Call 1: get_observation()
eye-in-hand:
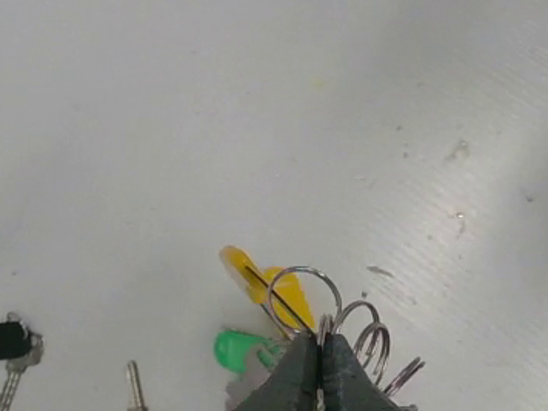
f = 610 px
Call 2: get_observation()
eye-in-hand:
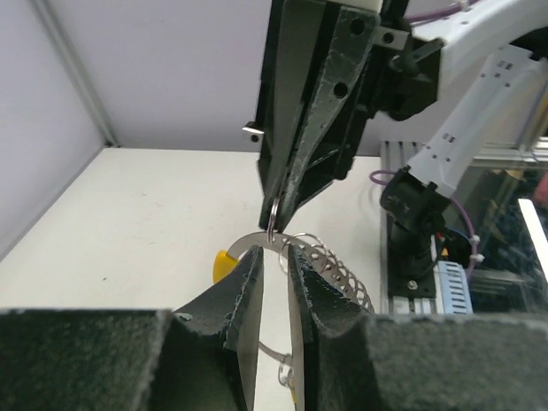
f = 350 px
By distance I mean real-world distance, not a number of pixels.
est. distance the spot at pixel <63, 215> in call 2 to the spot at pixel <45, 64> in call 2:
34 centimetres
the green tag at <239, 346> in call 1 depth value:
34 centimetres
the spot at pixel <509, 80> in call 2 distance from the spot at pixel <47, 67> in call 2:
88 centimetres
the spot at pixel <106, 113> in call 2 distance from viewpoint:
91 centimetres
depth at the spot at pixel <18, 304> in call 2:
58 centimetres
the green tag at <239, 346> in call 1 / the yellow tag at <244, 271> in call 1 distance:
4 centimetres
